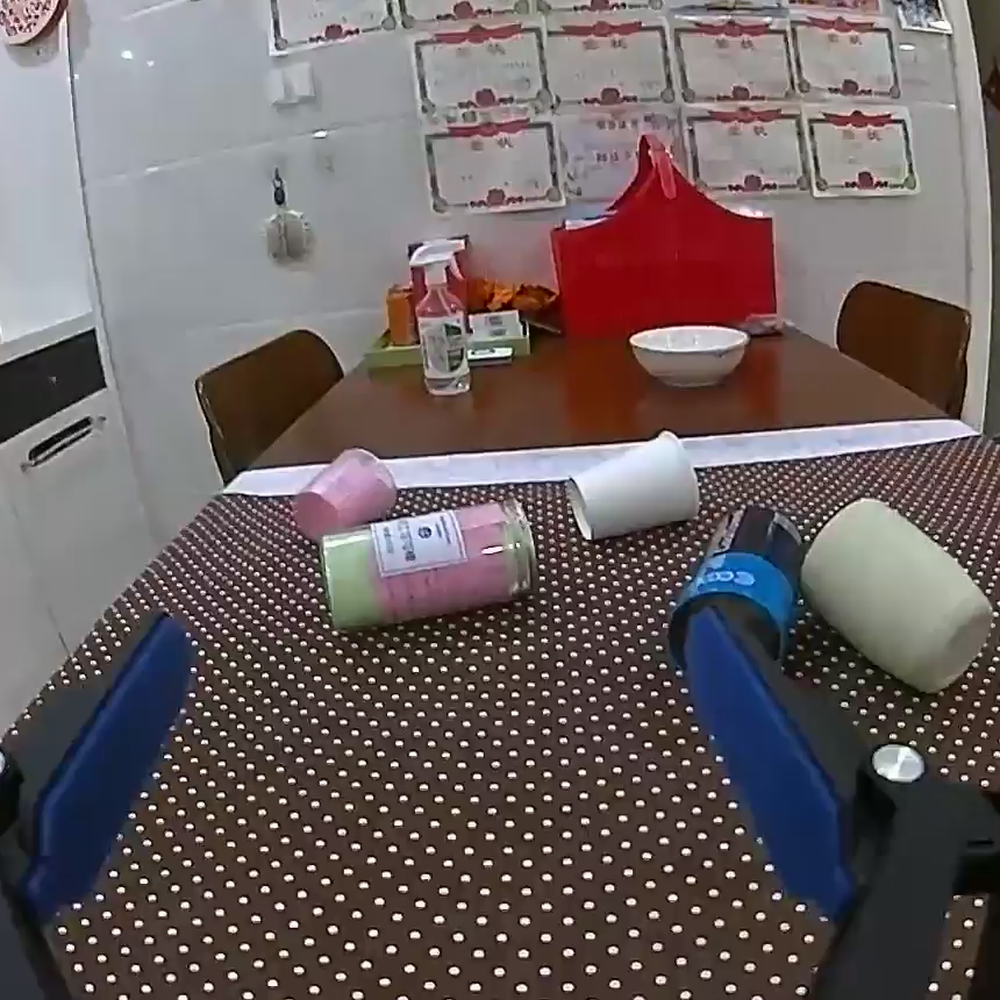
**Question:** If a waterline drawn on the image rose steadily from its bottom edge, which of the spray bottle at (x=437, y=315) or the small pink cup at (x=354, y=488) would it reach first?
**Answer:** the small pink cup

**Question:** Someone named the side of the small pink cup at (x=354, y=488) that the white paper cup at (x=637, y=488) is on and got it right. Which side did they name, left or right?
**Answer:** right

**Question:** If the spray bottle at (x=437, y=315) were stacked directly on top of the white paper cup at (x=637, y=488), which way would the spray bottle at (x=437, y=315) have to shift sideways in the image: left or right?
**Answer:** right

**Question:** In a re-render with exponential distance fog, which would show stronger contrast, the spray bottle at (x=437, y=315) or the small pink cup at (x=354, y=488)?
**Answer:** the small pink cup

